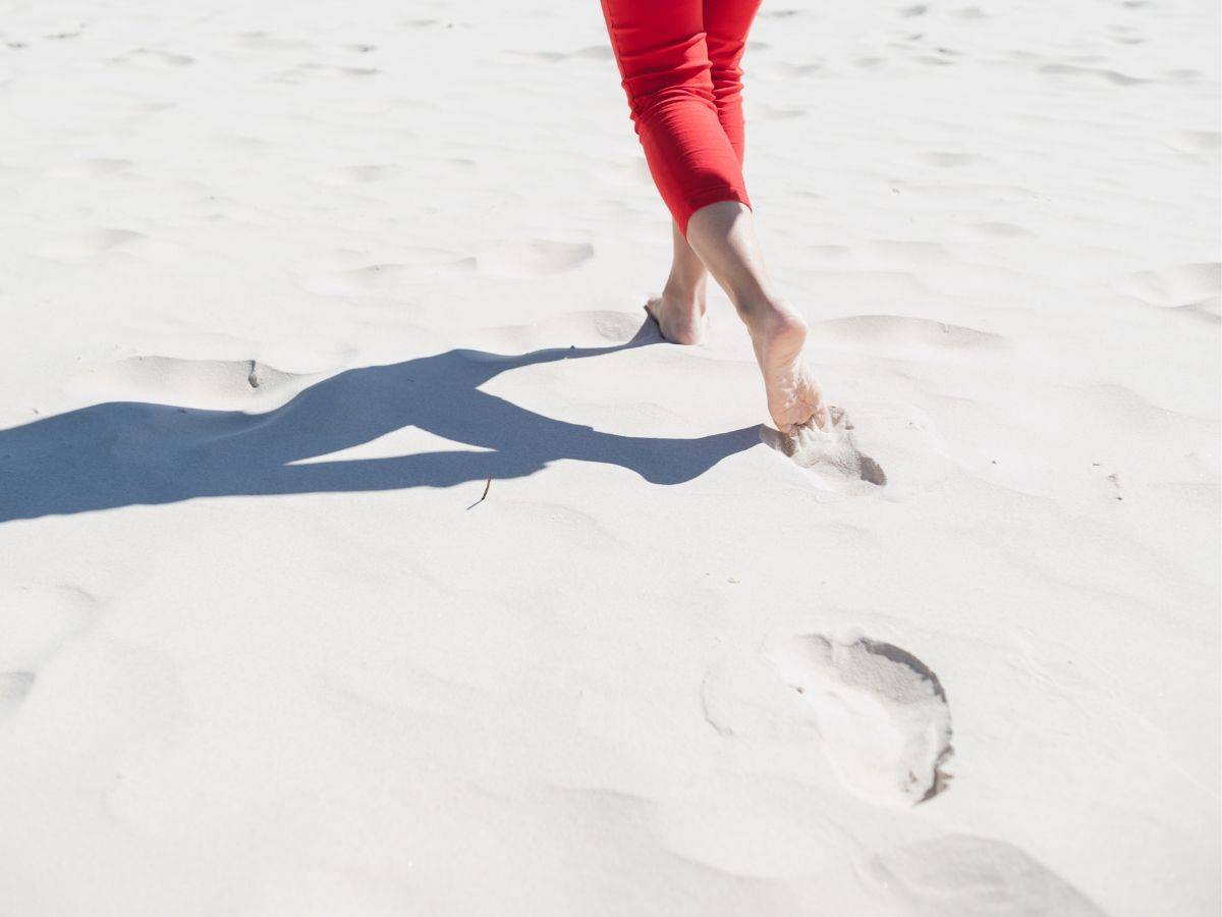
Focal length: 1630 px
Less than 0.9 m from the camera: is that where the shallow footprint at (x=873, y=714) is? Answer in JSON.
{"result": false}
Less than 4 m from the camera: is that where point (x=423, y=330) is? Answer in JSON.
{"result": true}
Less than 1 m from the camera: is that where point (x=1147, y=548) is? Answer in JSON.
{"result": false}
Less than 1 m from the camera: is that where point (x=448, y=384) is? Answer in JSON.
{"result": false}
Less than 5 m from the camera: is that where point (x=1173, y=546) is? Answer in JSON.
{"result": true}
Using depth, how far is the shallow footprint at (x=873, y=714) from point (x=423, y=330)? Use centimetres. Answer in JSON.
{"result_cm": 116.5}
